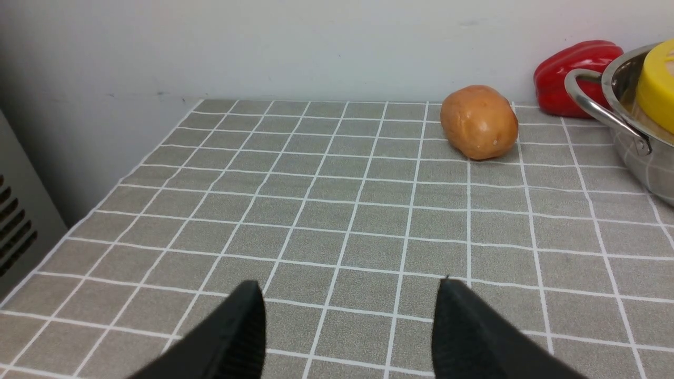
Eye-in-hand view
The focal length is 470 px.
Input: Of pixel (616,36) and pixel (208,267), which lies nearer to the camera?
[A] pixel (616,36)
[B] pixel (208,267)
Output: B
Input: Tell me the distance from the viewpoint to pixel (379,201).
[A] 10.7 cm
[B] 21.0 cm
[C] 80.6 cm
[D] 41.2 cm
Output: D
Input: Pixel (368,75) or pixel (646,76), which one's closer?
[A] pixel (646,76)
[B] pixel (368,75)
Output: A
Input: What's the distance from my viewpoint to pixel (642,362)?
[A] 12.9 cm
[B] 6.1 cm
[C] 27.0 cm
[D] 2.9 cm
Output: C
Input: camera to pixel (392,328) distance pls
[A] 15.1 cm
[B] 21.3 cm
[C] 30.1 cm
Output: C
